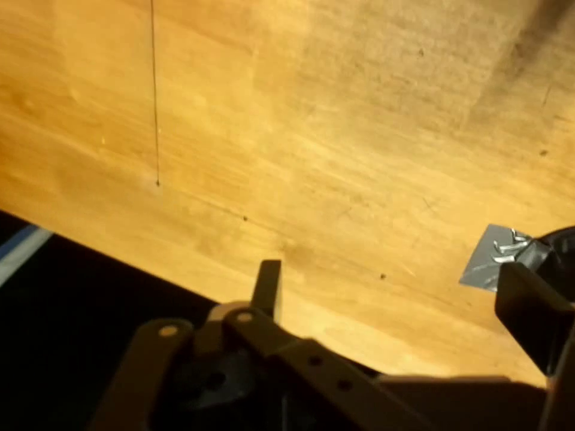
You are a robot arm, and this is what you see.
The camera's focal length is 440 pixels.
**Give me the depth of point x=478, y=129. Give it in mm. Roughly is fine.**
269

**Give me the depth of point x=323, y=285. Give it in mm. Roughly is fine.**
420

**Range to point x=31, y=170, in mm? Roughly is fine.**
463

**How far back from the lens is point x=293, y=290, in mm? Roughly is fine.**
439

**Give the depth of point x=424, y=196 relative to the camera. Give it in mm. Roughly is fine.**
314

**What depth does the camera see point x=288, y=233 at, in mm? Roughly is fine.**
387

